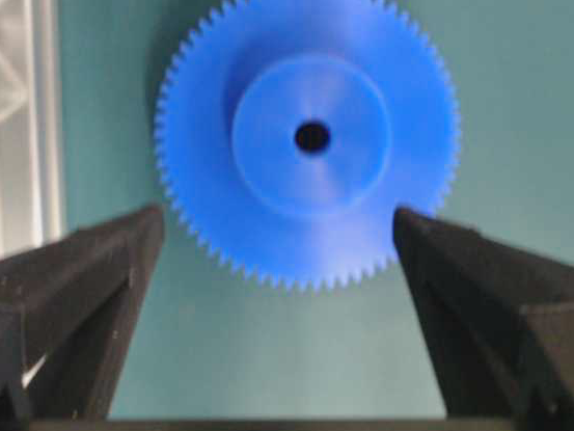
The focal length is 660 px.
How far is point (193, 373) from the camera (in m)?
0.213
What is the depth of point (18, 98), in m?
0.209
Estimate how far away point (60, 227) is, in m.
0.211
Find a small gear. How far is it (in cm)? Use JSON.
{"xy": [309, 135], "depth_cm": 19.4}
